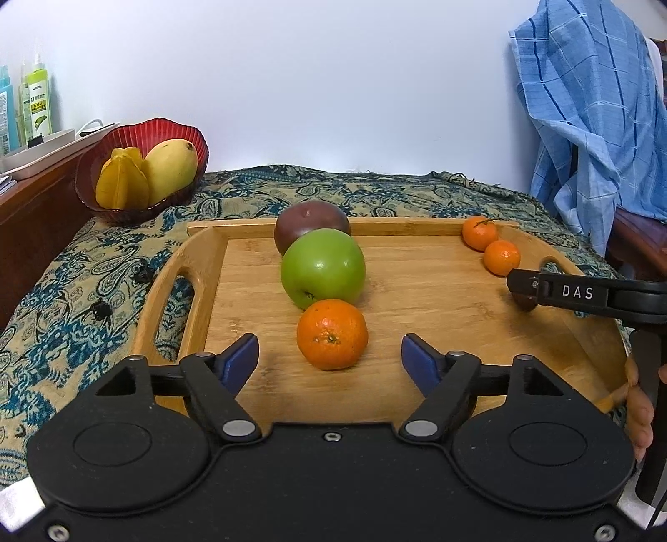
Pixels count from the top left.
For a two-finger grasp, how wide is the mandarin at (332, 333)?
Looks like 4.1 cm.

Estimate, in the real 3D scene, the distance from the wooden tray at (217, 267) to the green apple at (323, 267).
Somewhere around 11.3 cm.

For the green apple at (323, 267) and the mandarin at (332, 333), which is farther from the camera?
The green apple, I'd say.

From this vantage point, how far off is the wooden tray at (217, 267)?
It's about 25.4 cm away.

